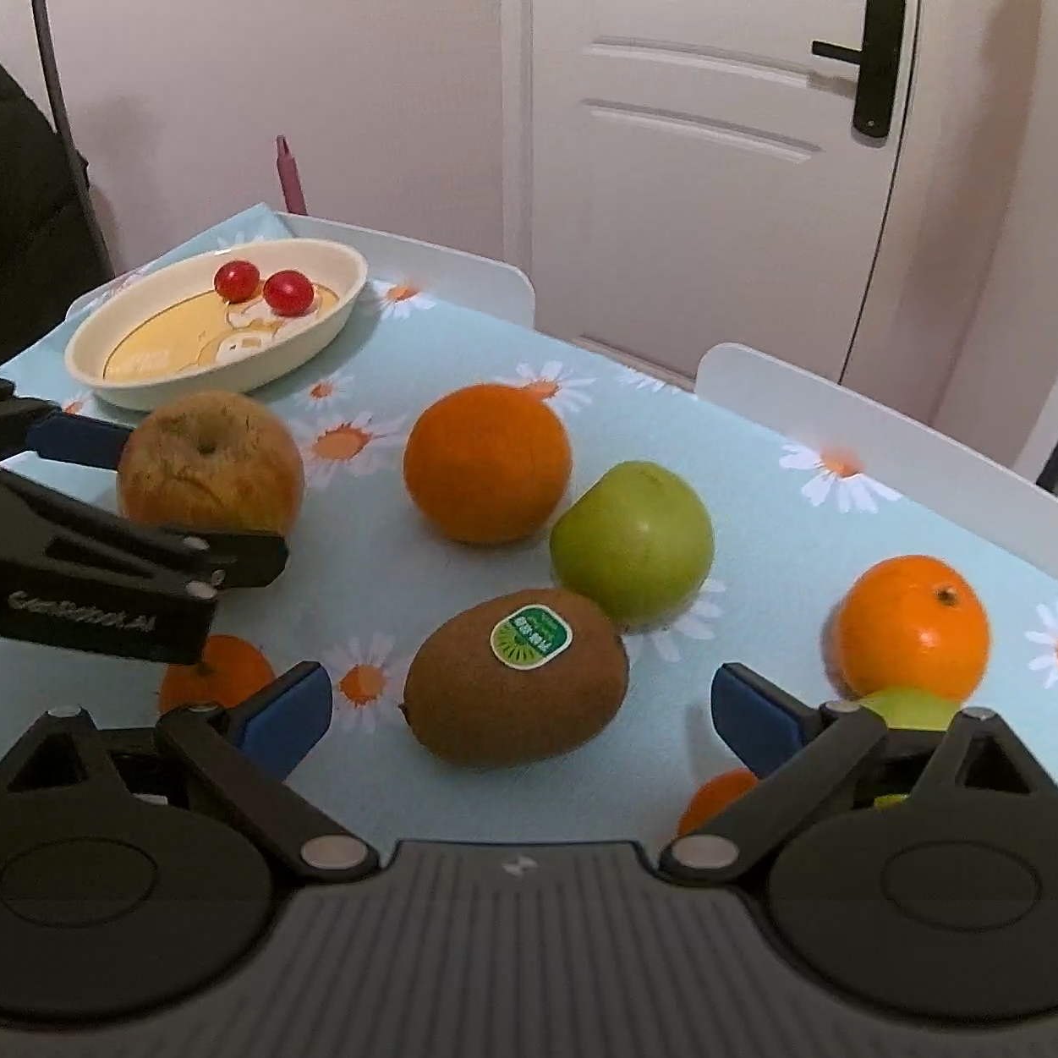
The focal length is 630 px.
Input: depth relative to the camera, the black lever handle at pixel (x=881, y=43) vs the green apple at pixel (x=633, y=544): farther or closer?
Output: Farther
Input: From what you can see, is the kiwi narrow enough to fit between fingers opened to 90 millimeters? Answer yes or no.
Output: Yes
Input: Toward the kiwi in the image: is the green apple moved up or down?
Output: Down
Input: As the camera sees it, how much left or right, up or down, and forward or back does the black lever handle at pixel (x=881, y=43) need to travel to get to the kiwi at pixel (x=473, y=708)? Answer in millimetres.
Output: 584 millimeters to the left, 795 millimeters down, 485 millimeters back
